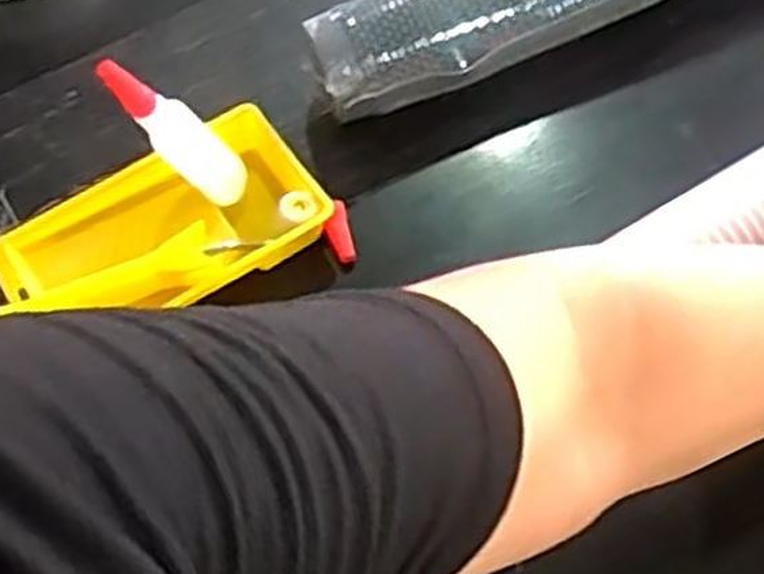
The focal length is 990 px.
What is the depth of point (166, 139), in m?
0.631
